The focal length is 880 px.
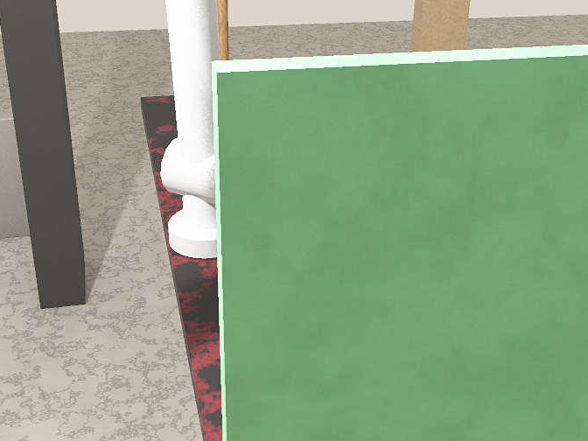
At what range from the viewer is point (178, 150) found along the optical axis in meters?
1.159

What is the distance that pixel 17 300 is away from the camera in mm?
2765

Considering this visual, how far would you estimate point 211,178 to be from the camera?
1.132 meters

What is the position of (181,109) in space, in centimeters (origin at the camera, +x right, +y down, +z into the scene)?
(-14.1, -13.9, 111.2)

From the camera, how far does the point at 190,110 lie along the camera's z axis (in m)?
1.106

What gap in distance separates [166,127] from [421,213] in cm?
113.5

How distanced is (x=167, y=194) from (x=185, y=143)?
0.244m

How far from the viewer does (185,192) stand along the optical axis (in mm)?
1166

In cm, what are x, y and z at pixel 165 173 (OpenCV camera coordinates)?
(-16.9, -6.2, 116.3)

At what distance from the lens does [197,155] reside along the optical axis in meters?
1.136

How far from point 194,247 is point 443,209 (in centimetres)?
68.5

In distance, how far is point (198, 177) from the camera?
1141 millimetres

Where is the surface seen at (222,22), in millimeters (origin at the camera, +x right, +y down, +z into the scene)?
(-134, -374, 1661)

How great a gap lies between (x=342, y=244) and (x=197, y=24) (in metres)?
0.594

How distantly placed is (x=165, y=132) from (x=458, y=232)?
1108mm

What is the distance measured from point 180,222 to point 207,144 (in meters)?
0.135

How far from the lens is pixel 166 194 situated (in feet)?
4.474

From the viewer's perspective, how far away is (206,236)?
1.174m
